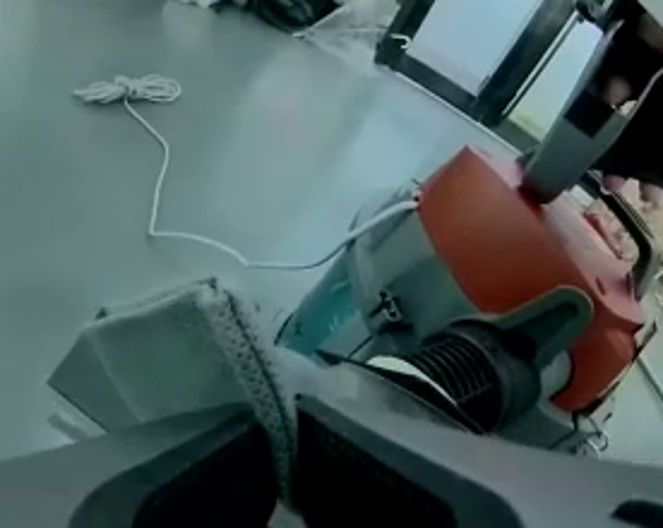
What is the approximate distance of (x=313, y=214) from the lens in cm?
86.1

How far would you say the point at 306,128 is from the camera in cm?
115.4

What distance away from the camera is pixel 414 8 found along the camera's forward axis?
84.57 inches

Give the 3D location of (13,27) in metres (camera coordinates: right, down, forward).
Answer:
(-1.042, -0.775, 0.784)

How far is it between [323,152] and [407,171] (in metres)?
0.361

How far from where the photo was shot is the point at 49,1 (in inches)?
39.37

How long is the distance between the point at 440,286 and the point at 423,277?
15 mm

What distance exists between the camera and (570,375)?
21.8 centimetres

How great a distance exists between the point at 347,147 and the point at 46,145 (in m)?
0.900

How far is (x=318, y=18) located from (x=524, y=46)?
1463 mm

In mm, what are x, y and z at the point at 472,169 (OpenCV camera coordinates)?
(99, -65, 246)

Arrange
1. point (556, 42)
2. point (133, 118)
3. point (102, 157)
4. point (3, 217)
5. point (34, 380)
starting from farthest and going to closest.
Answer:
point (556, 42), point (133, 118), point (102, 157), point (3, 217), point (34, 380)

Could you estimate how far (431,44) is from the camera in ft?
7.659

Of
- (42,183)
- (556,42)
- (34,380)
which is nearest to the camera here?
(34,380)

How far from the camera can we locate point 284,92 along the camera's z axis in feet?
4.227

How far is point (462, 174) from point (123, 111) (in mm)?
863

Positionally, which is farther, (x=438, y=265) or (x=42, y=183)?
(x=42, y=183)

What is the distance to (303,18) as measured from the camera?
2029mm

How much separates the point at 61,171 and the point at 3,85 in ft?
1.277

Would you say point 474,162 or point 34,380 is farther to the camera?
point 34,380

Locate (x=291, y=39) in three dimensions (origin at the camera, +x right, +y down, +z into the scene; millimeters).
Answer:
(-210, -1330, 1911)

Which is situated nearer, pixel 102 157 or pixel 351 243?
pixel 351 243

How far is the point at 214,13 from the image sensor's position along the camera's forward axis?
1679mm
